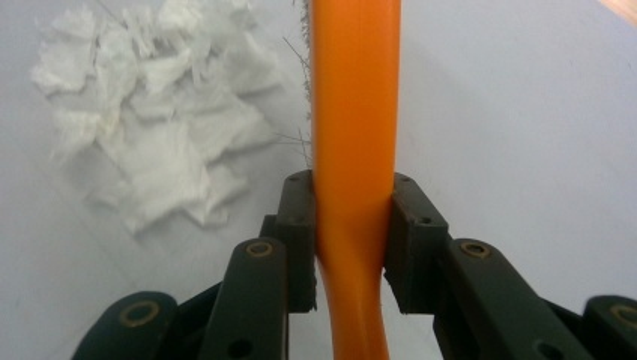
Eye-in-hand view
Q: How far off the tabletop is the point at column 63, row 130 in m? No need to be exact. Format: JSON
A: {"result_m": 0.00}
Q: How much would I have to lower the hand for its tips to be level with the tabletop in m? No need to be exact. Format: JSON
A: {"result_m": 0.08}
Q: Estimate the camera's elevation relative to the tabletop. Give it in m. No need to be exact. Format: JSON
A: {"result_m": 0.19}
